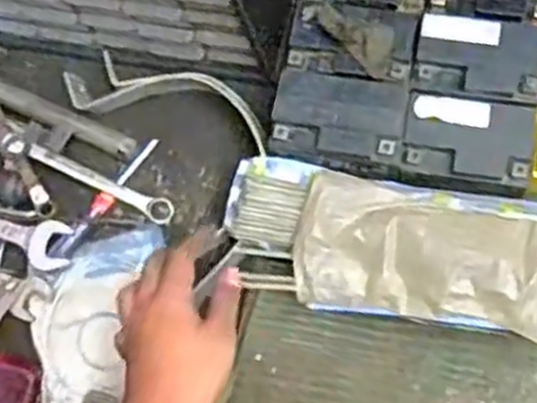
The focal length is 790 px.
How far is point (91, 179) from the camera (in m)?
0.73
